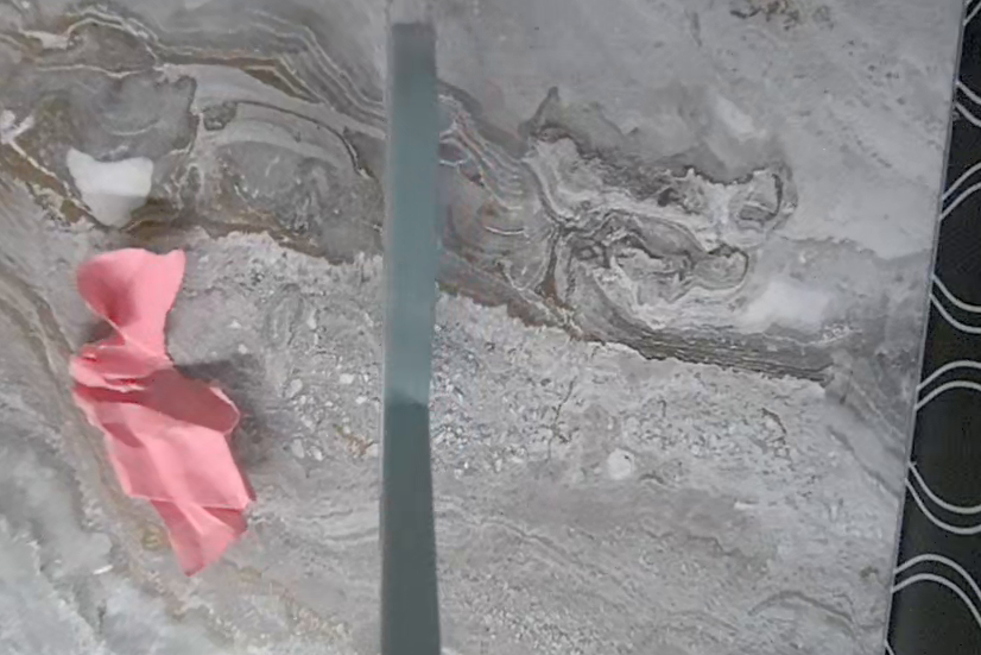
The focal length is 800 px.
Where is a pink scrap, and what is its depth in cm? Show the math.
Location: (159, 415)
Edge pixels: (104, 253), (210, 563)
Size in the image = √((210 - 104)² + (563 - 253)²) = 328 px
Actual size ≈ 7.9 cm
Depth = focal length · actual size / size in the image = 800 · 7.9 / 328 = 19.3 cm
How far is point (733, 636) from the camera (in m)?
0.290
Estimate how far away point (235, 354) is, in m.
0.227
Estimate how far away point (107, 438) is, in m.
0.219
